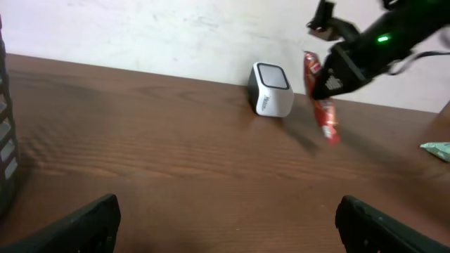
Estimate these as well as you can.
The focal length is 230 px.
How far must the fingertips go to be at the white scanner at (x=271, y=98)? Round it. 0.42m
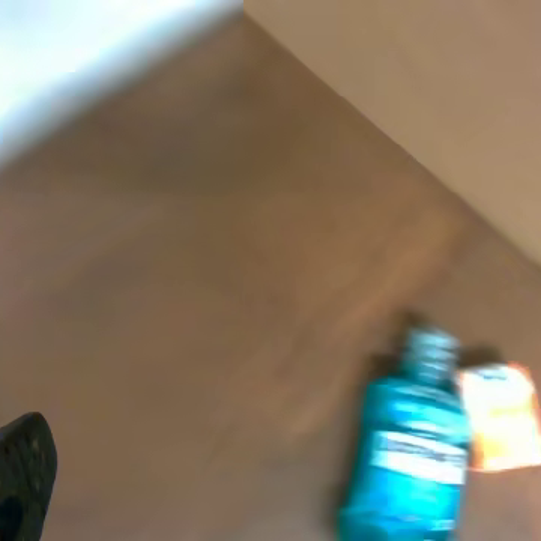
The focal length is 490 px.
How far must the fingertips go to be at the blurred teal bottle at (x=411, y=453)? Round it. 0.28m
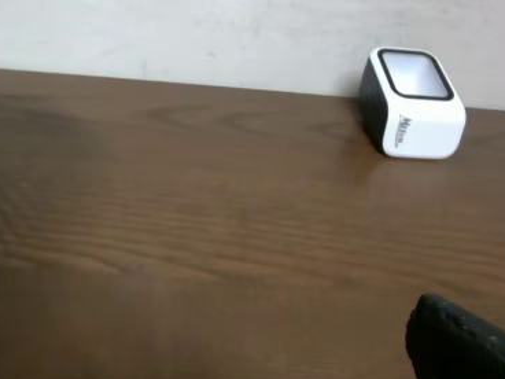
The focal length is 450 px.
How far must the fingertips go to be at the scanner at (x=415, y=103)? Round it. 0.43m
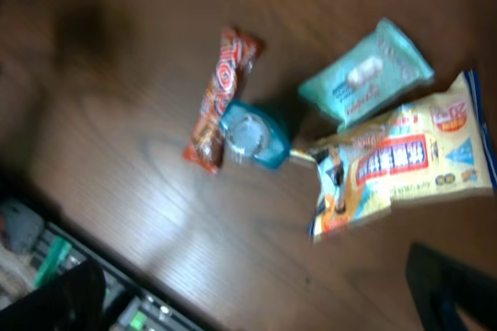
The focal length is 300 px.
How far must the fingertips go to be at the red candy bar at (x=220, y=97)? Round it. 0.30m
